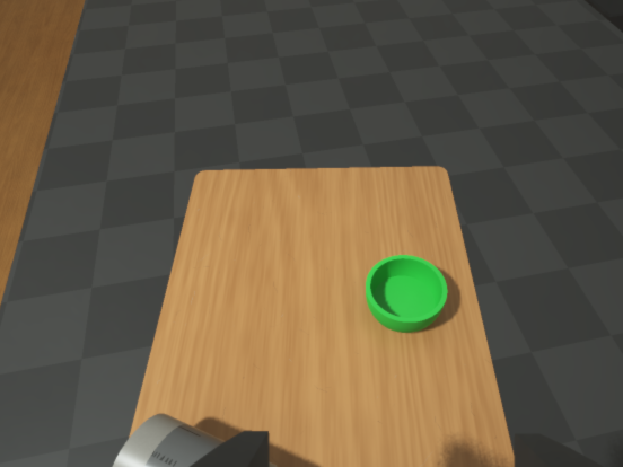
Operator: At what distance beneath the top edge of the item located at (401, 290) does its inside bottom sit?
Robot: 0.7 inches
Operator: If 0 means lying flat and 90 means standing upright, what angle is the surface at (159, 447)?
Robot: 13 degrees
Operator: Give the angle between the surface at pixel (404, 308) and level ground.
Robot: 0 degrees
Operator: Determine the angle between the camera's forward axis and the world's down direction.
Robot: 41 degrees
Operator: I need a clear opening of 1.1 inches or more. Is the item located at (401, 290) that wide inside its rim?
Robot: Yes
